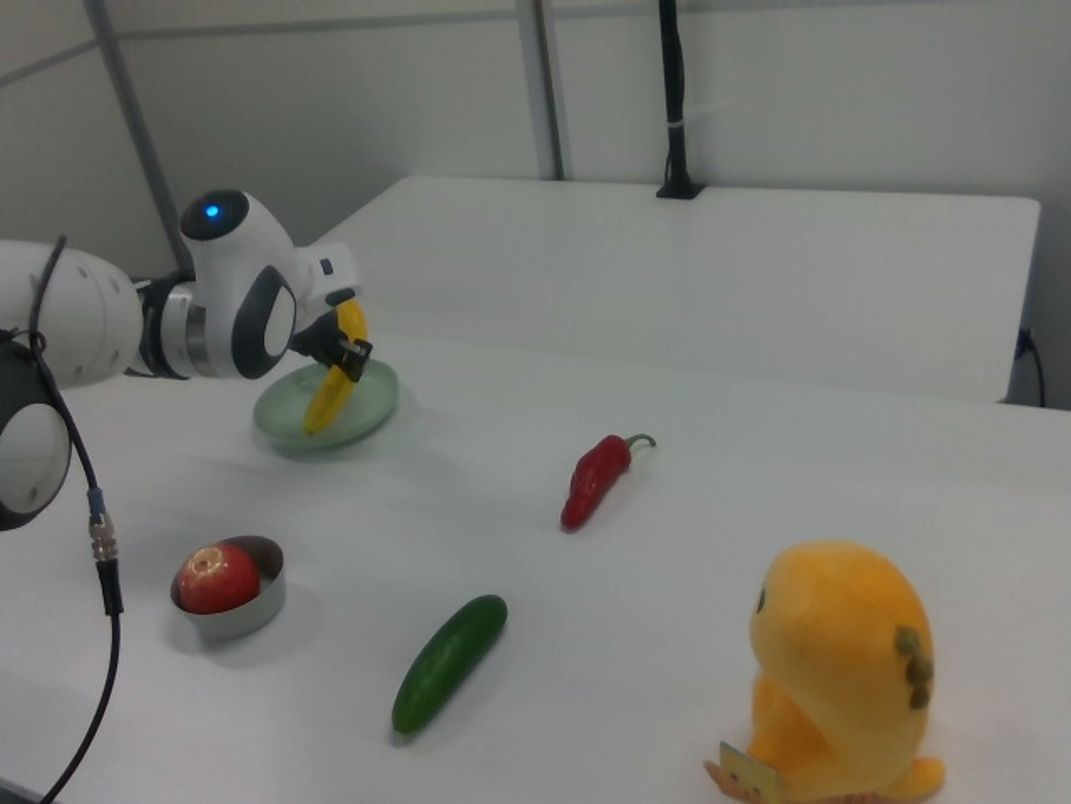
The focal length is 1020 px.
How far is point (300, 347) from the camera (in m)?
1.159
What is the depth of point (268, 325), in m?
0.988
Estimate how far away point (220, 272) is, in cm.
96.9
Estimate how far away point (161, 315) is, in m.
0.980
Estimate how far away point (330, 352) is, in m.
1.213
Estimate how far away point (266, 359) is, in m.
0.999
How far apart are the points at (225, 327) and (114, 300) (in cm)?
20.5
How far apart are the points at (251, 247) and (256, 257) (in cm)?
1.2
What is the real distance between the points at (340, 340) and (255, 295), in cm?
21.5
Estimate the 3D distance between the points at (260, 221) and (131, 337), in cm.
24.7
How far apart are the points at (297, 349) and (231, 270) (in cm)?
20.3
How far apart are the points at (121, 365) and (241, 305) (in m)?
0.198
